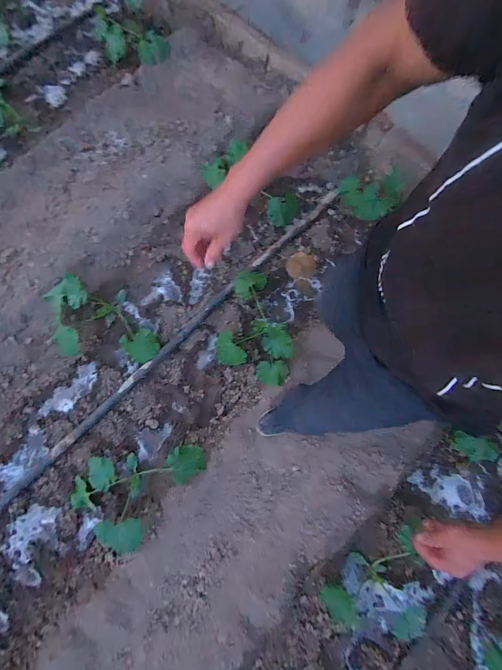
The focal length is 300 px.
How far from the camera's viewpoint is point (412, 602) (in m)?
1.170

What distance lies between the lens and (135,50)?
64.43 inches

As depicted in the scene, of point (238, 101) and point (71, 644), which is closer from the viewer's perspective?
point (71, 644)

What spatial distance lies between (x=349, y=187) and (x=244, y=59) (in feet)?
3.078

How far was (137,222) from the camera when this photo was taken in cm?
138.5

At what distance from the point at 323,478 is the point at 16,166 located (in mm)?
1935

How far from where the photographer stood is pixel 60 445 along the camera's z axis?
1.249m

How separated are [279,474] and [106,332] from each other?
0.947 meters

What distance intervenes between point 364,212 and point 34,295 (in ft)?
5.022

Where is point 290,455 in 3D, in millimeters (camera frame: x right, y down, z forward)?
(161, 484, 1226)

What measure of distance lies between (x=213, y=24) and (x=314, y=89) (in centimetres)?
193.2

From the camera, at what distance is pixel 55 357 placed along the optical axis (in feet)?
4.332

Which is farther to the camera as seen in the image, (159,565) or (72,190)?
(72,190)

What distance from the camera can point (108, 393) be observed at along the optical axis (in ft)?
4.285

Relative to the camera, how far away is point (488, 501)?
1.232m

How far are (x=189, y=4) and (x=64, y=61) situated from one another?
85.1cm

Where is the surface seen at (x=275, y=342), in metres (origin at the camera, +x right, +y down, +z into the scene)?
(0.101, 0.030, 1.232)

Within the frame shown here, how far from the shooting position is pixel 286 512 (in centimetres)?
116.3

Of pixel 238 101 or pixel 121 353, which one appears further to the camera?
pixel 238 101

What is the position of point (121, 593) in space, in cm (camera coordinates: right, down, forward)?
(-46.6, 93.6, 112.0)

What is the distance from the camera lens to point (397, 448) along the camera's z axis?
126.5cm
